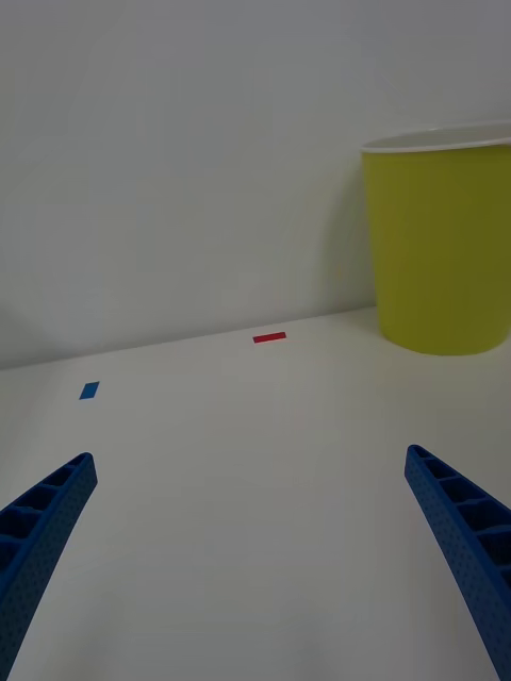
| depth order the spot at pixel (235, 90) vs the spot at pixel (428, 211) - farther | the spot at pixel (235, 90) |
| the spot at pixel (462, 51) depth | 503 mm |
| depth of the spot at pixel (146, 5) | 455 mm |
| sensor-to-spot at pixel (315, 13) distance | 472 mm |
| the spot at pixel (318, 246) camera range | 590 mm |
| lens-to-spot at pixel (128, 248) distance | 563 mm |
